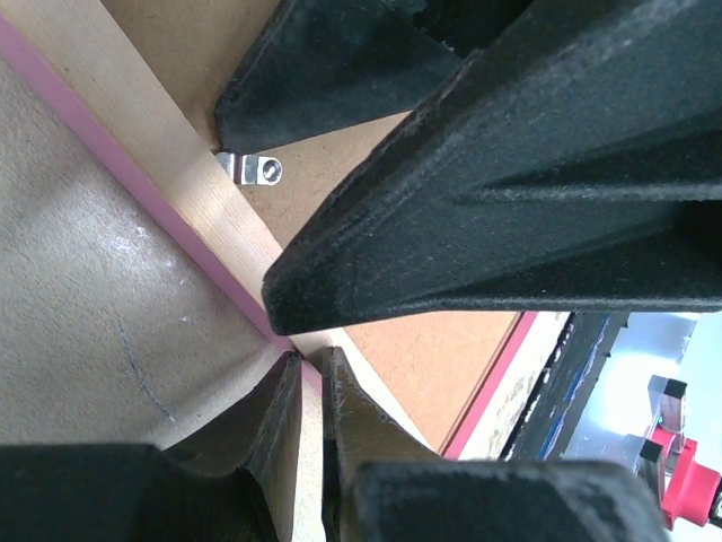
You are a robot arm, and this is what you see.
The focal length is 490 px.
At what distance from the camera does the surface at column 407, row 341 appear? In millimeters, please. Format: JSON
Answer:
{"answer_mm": 201}
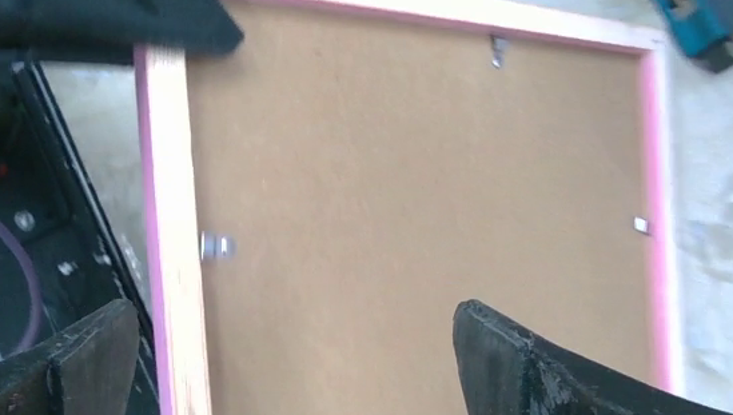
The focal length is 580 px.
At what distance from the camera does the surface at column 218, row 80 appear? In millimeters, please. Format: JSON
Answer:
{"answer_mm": 230}
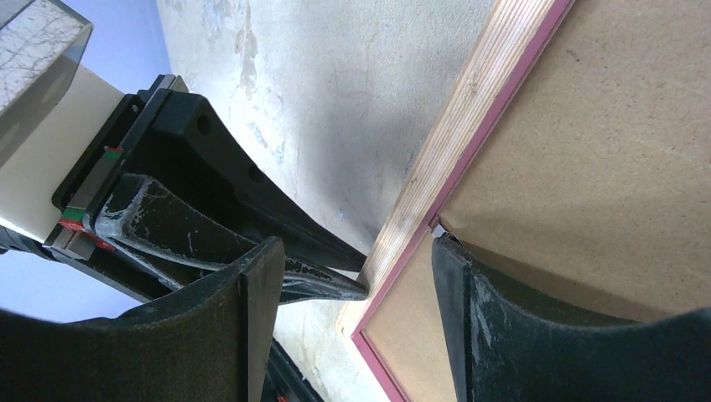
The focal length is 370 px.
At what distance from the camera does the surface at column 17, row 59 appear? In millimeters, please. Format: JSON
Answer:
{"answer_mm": 74}
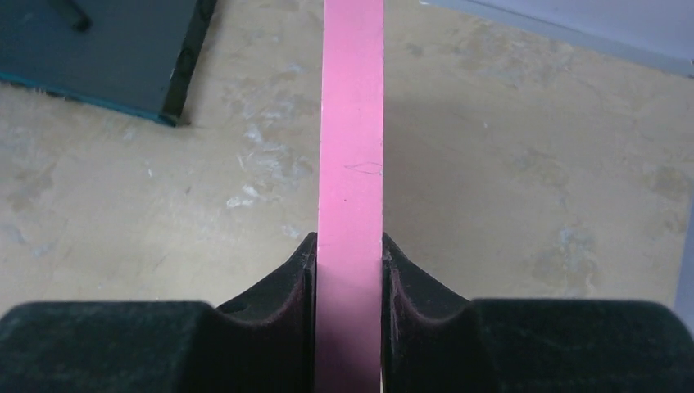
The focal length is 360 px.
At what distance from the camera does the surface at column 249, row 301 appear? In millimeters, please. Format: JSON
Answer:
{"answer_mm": 78}
